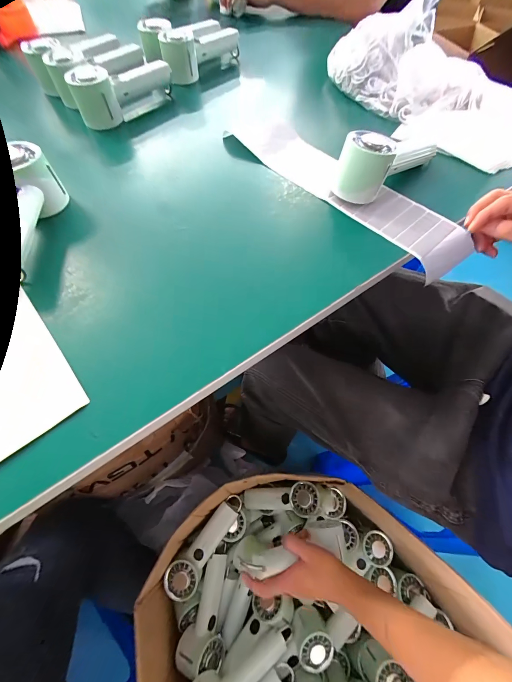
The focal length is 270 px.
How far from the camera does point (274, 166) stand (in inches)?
17.35

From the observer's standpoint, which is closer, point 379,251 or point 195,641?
point 379,251

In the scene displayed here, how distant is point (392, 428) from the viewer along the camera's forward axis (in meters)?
0.382

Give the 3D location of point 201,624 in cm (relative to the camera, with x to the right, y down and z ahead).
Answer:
(-10.0, 51.9, 50.2)

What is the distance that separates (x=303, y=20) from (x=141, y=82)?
49.6cm

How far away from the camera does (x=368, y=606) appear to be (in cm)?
35.0

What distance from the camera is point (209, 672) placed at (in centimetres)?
45.4

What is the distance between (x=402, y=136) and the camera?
47.6 centimetres

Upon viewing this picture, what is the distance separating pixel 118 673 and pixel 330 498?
1.681 ft

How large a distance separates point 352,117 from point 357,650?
102.0 centimetres

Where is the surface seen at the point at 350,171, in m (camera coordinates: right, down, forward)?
(0.113, -0.203, 0.328)

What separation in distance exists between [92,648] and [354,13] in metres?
1.637

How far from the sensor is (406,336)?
0.460m

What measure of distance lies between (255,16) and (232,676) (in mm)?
1371

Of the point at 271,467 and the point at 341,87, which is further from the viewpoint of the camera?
the point at 271,467

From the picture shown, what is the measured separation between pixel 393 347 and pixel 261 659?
1.908 feet

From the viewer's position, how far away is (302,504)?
54.3 cm

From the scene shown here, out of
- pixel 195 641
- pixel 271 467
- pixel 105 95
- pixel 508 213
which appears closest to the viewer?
pixel 508 213

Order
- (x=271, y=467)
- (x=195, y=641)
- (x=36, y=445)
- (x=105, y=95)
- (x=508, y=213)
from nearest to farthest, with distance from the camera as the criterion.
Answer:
(x=36, y=445) < (x=508, y=213) < (x=105, y=95) < (x=195, y=641) < (x=271, y=467)

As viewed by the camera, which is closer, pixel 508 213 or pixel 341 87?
pixel 508 213

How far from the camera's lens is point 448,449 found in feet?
1.117

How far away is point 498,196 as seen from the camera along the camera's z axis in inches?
13.17

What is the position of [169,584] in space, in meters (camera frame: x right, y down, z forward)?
(-0.160, 0.453, 0.511)
